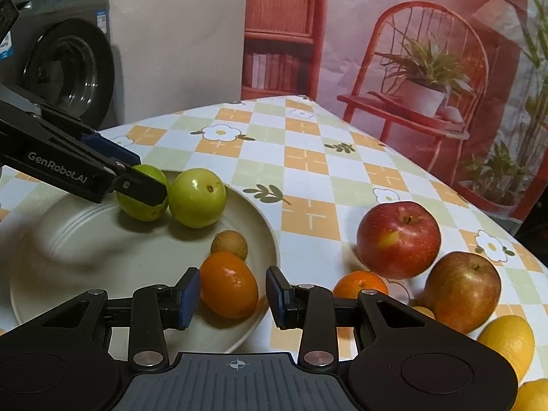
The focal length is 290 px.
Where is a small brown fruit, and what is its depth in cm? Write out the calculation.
Position in the image: (229, 245)
Opposite edges: (213, 240), (248, 247)
Apparent size = √((248 − 213)² + (247 − 240)²) = 36 px
True size ≈ 2.5 cm
Depth = focal length × true size / apparent size = 290 × 2.5 / 36 = 20.1 cm
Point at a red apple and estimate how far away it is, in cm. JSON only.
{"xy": [398, 239], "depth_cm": 17.8}
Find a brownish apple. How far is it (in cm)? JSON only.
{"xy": [461, 291], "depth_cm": 14.5}
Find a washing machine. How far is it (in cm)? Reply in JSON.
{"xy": [65, 62], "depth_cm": 89.3}
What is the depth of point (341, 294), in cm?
17.4
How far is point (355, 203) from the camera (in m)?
0.290
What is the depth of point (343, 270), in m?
0.220
